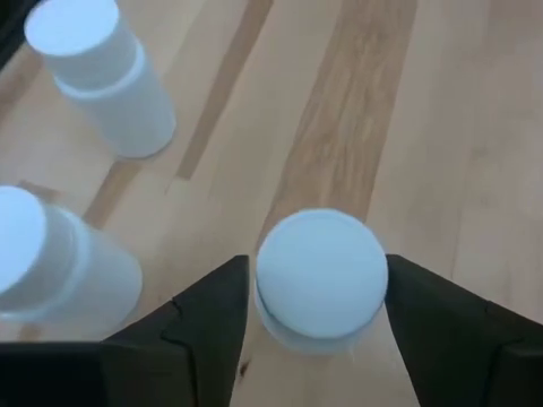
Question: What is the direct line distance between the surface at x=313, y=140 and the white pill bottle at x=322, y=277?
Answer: 113 mm.

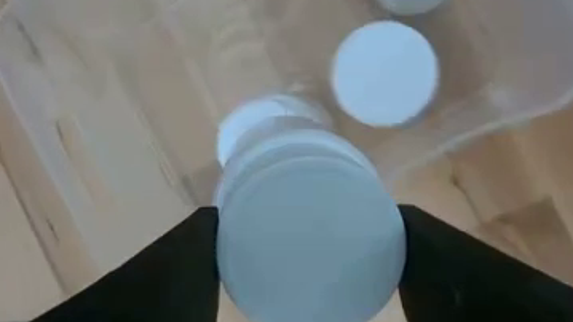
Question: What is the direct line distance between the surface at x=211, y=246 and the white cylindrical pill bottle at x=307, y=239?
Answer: 17 mm.

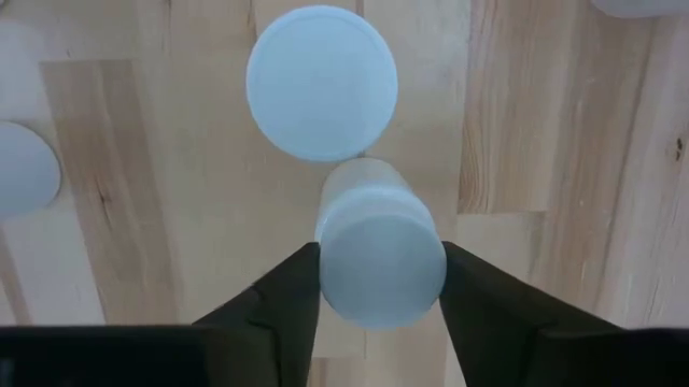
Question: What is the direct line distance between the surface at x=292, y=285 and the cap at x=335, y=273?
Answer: 21 mm.

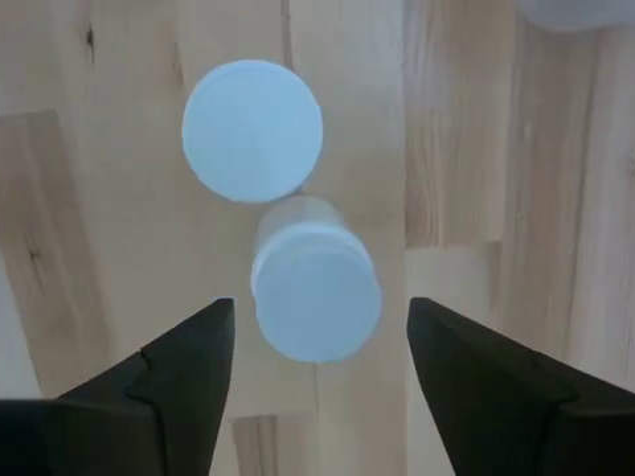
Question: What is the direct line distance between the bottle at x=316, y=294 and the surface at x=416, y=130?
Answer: 95 mm.

